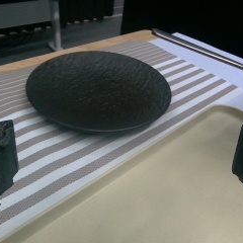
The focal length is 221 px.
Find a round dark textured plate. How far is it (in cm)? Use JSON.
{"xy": [97, 88], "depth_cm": 33.9}
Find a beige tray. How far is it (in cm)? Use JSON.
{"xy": [172, 186], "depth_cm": 22.4}
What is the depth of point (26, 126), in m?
0.28
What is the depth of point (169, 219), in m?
0.20
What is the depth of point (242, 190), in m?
0.23
